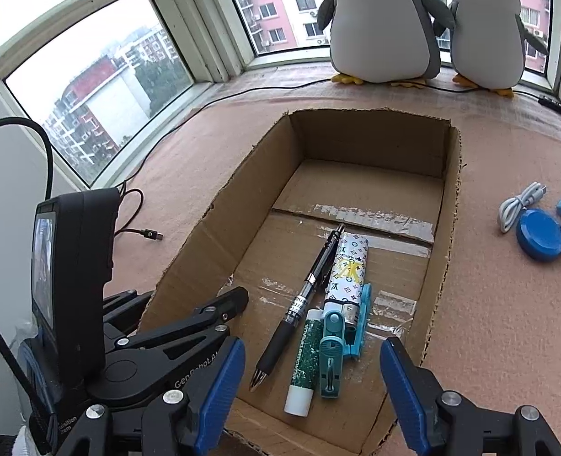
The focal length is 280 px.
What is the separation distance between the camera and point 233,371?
97 millimetres

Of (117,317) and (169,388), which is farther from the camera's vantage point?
(117,317)

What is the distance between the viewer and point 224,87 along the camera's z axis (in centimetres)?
59.8

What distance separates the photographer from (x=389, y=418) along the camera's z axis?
10.8 centimetres

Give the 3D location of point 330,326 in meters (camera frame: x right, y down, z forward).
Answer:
(0.029, 0.058, 0.157)

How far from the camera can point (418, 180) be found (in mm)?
242

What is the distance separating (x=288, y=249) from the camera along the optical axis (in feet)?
0.804

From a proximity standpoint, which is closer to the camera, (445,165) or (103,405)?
(103,405)

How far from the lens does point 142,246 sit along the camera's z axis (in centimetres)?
33.1

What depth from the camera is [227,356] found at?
98 millimetres

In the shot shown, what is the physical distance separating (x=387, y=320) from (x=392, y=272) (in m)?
0.039

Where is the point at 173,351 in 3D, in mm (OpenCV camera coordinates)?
(-57, 61, 128)

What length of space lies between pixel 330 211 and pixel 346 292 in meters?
0.096

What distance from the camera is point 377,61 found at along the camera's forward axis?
1.190 ft

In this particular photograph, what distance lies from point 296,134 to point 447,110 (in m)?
0.213

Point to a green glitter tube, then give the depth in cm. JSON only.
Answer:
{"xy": [305, 363], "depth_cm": 16.1}

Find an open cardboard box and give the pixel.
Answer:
(442, 244)

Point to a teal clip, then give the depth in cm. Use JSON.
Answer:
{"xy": [337, 340], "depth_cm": 15.1}

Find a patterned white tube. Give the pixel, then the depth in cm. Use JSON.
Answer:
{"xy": [347, 271], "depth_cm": 18.6}

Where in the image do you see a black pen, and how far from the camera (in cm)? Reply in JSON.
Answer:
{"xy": [305, 298], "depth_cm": 19.6}

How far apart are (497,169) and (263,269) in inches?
10.24

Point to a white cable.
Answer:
(515, 207)

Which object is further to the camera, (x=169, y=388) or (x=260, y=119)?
(x=260, y=119)
